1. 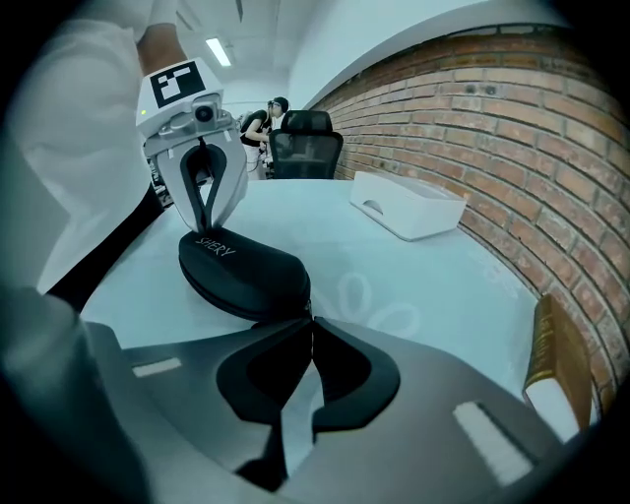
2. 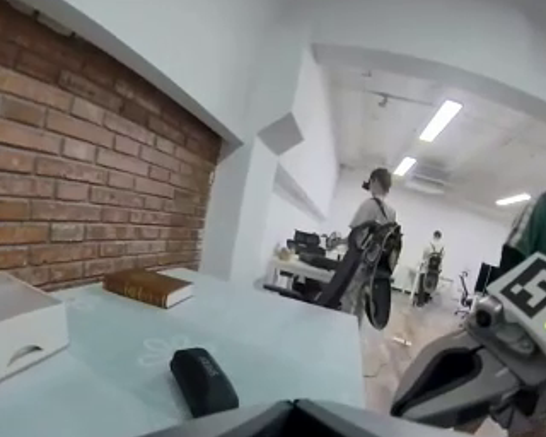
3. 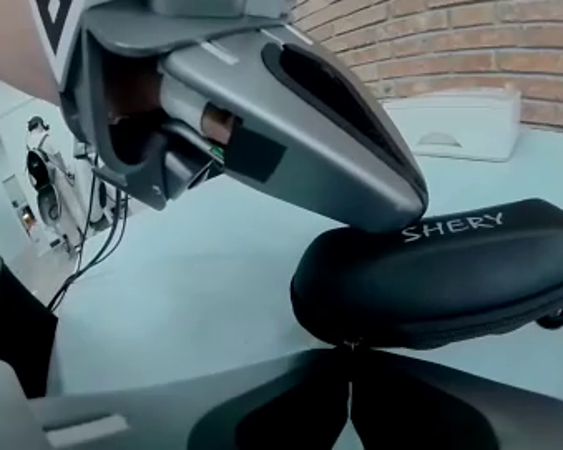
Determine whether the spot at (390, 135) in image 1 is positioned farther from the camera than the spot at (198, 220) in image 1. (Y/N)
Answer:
Y
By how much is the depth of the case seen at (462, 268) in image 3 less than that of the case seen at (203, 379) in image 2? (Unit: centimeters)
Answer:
21
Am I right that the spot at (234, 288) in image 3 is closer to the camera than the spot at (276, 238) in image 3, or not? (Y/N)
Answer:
Y
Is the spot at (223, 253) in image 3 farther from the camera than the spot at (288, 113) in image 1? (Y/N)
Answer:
N
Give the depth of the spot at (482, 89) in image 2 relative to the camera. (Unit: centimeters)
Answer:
132
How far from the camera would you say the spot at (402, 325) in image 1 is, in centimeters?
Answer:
13
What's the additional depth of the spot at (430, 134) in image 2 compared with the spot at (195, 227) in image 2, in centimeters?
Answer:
271
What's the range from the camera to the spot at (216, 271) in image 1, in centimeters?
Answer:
10
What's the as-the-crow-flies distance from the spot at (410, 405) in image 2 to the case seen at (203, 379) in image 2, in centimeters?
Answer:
26
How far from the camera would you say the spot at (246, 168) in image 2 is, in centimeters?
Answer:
143
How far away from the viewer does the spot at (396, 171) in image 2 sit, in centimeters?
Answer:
547
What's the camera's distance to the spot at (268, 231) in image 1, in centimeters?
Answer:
25
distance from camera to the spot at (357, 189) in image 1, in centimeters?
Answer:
34
